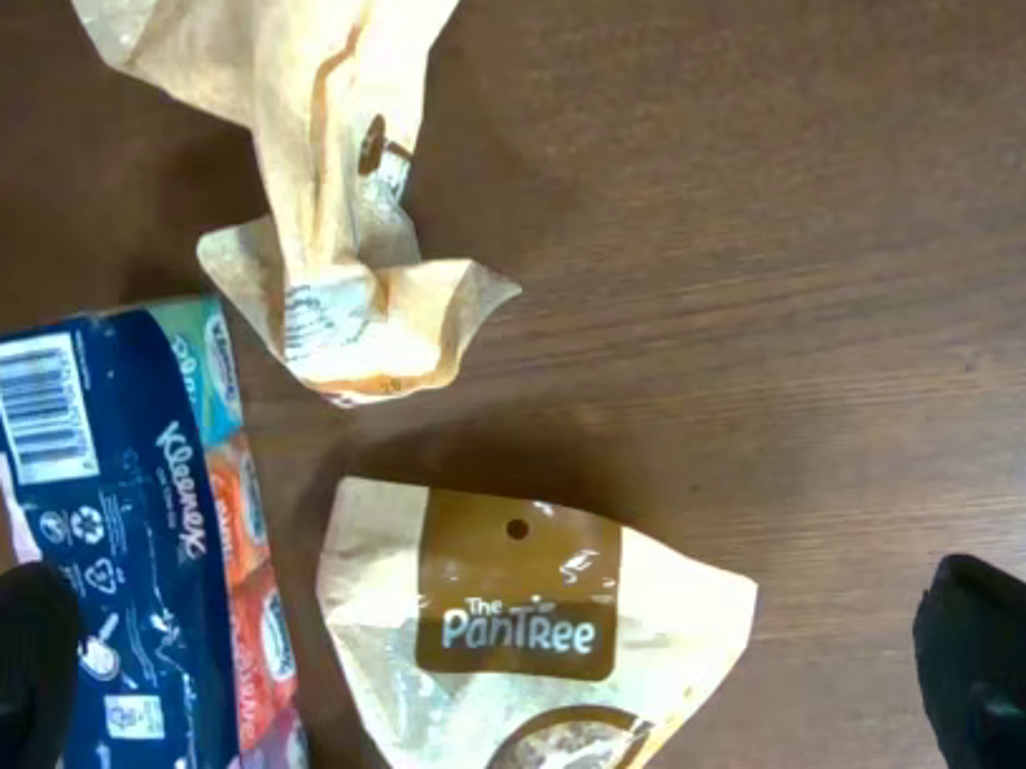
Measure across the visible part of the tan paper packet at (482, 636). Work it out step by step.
Real size ≈ 14.1 cm
Edge pixels: (325, 616), (730, 669)
Size in pixels = √((730 - 325)² + (669 - 616)²) = 408 px
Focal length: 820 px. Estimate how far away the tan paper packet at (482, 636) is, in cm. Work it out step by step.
Depth = focal length × real size / size in pixels = 820 × 14.1 / 408 = 28.3 cm
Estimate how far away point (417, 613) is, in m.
0.29
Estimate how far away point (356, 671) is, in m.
0.28
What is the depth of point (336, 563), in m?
0.29
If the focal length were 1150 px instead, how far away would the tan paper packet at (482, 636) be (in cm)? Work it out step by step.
Depth = focal length × real size / size in pixels = 1150 × 14.1 / 408 = 39.7 cm
